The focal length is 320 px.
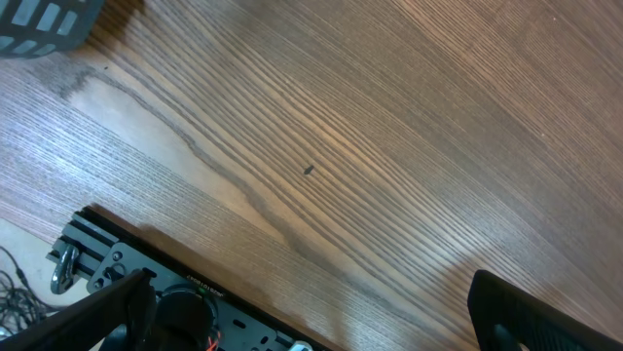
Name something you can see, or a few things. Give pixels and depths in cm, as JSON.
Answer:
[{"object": "black rail", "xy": [128, 254], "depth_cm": 32.1}]

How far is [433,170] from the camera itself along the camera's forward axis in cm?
35.5

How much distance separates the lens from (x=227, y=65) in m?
0.31

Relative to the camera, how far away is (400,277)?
0.38 metres

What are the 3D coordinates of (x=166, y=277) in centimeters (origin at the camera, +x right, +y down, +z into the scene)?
(-15.2, 10.5, 32.9)

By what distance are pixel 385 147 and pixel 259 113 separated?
140 millimetres

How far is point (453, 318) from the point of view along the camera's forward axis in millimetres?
400

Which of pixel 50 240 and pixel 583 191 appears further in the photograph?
pixel 583 191

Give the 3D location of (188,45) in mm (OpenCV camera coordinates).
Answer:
(-121, -128, 307)

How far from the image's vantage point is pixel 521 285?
0.40 meters

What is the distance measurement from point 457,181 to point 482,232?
74 mm

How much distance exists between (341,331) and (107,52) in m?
0.40

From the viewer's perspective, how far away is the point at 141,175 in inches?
12.98

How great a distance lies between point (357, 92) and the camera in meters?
0.33

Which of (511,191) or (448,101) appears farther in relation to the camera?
(511,191)

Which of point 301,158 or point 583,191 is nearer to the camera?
point 301,158

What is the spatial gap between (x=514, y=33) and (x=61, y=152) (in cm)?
48.7

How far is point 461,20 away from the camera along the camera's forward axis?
32.5 cm
